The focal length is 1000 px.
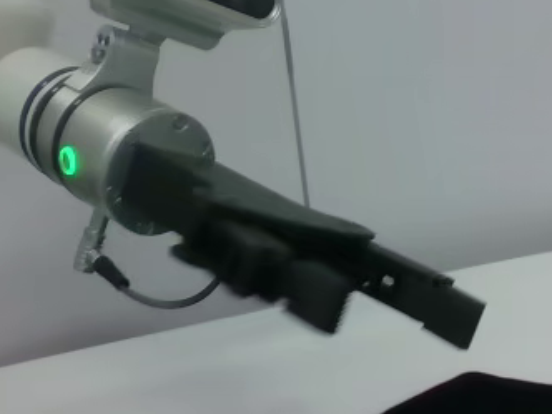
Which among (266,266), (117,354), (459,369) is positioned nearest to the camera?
(266,266)

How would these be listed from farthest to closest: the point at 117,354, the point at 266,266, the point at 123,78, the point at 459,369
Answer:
the point at 117,354, the point at 459,369, the point at 123,78, the point at 266,266

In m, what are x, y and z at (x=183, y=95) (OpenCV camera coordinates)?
(-0.076, -0.092, 0.822)

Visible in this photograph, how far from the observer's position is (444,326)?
1.545 ft

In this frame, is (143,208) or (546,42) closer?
(143,208)

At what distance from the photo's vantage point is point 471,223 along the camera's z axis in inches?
35.73

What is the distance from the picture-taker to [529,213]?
917 millimetres

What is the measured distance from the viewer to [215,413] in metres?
0.664

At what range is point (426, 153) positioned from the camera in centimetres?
88.0

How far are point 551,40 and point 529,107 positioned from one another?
0.060 m

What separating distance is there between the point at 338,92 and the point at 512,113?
16.0 cm

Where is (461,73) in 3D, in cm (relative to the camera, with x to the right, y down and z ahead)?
(15.9, -11.4, 86.6)

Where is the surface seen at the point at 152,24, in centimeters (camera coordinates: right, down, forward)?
(-6.3, -9.3, 50.9)

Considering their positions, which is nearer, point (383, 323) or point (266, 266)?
point (266, 266)

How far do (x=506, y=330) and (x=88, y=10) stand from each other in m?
0.398

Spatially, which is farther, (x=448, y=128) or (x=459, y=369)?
(x=448, y=128)

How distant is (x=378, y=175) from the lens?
87.7cm

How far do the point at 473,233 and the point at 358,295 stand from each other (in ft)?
0.485

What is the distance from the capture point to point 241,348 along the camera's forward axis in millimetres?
758

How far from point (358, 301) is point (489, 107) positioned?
21.3cm

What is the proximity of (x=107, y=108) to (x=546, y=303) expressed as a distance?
0.417m

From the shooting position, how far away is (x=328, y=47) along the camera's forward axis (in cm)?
83.6

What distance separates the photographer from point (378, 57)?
2.778 feet
